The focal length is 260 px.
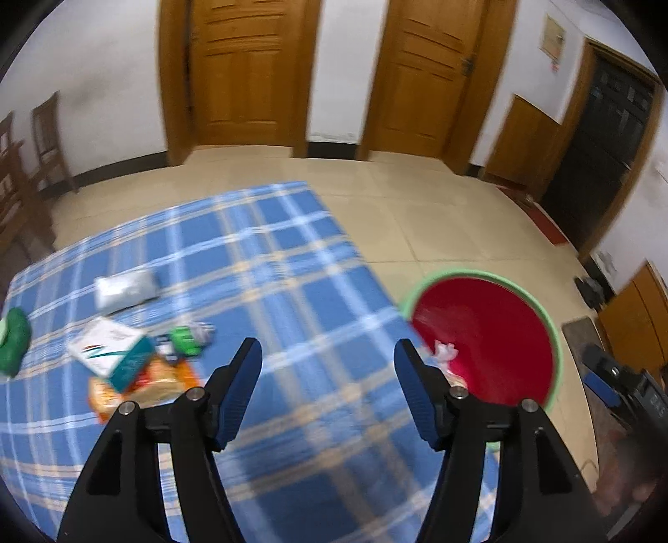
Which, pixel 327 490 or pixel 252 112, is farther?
pixel 252 112

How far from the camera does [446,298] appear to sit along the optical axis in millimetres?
352

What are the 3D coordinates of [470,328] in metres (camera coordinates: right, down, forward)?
(0.244, 0.092, 0.397)

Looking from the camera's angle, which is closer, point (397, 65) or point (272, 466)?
point (272, 466)

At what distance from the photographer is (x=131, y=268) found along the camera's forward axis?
0.741 feet

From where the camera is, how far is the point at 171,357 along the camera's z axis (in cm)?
16.3

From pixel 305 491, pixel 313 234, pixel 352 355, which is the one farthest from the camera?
pixel 313 234

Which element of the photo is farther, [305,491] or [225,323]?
[225,323]

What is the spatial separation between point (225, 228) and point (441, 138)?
222.7 cm

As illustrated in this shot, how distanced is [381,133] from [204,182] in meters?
1.347

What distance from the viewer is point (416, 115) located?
166.6 cm

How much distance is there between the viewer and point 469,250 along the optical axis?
1211 millimetres

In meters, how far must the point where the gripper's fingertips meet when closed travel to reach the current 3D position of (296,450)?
0.091

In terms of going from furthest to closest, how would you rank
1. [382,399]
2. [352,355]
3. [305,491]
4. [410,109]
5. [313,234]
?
[410,109] → [313,234] → [352,355] → [382,399] → [305,491]

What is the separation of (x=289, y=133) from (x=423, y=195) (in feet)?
3.415

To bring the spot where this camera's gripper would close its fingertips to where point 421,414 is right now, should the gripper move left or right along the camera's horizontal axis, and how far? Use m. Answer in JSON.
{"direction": "right", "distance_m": 0.032}

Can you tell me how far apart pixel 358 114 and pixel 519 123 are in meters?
1.425

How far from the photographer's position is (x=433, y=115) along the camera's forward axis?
1.677 metres

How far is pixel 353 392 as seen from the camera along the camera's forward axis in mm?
180

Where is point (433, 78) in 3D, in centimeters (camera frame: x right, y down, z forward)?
(77.8, -150.3, 140.9)

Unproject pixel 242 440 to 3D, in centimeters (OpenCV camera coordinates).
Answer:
(-6.2, 11.6, 14.6)

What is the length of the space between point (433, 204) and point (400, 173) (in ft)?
1.221

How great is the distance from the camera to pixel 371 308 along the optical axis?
23.2cm

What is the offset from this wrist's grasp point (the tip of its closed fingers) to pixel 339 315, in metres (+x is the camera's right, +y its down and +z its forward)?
(0.008, 0.000, 0.093)

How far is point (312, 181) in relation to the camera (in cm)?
142.6

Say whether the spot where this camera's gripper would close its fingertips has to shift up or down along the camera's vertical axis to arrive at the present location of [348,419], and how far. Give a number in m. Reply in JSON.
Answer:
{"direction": "down", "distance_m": 0.069}

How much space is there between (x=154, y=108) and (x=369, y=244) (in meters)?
1.603
